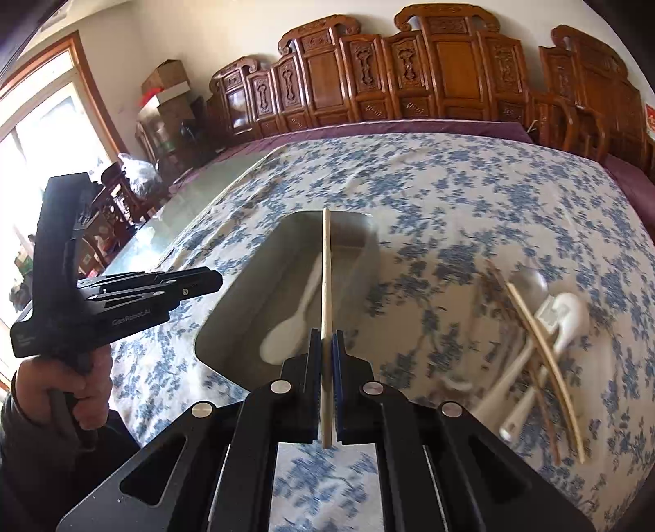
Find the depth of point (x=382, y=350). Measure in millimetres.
215 mm
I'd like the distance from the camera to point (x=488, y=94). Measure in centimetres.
74.4 cm
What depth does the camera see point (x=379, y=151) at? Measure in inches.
20.1 in
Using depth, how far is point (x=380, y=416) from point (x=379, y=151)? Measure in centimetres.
55.9 cm
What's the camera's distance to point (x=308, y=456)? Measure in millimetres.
166 mm
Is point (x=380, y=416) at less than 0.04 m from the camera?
No
